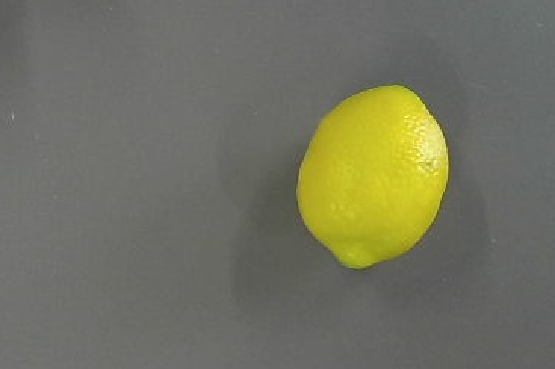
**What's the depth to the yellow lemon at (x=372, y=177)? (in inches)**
12.2 inches

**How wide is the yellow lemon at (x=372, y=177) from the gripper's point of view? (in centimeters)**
7.7 centimeters

